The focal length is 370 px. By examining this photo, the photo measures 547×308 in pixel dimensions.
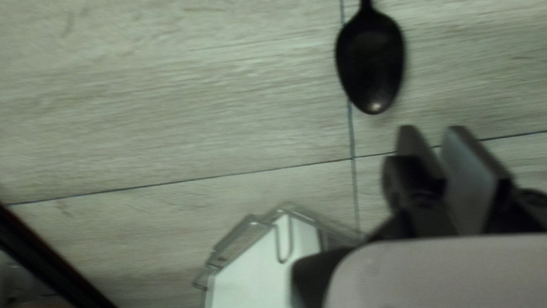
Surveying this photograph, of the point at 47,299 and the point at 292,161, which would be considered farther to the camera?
the point at 47,299

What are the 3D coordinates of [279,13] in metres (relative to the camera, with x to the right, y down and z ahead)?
(0.004, -0.081, 0.219)

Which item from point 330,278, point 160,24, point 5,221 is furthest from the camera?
point 5,221

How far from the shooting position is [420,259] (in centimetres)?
7.9

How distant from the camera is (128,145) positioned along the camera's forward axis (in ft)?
0.948

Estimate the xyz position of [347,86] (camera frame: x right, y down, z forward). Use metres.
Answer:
(0.046, -0.041, 0.233)

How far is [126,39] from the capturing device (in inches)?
9.01

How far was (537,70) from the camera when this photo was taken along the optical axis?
0.816ft

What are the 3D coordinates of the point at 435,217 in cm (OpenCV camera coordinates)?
(4.8, 1.9, 11.0)

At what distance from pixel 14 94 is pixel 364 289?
0.270 meters

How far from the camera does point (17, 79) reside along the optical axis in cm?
24.7

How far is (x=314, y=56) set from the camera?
23.9 centimetres

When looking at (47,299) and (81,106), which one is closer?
(81,106)

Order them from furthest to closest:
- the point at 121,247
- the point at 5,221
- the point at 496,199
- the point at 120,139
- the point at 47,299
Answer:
the point at 47,299, the point at 121,247, the point at 5,221, the point at 120,139, the point at 496,199

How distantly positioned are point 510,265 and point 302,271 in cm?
5.0

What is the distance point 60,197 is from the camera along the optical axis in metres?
0.332

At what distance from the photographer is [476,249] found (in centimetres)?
8.1

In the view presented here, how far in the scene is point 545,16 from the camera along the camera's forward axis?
22.2 centimetres

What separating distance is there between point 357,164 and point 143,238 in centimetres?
22.0

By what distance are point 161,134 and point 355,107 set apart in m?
0.143

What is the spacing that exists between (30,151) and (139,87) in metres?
0.111

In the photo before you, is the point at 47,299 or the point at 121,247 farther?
the point at 47,299
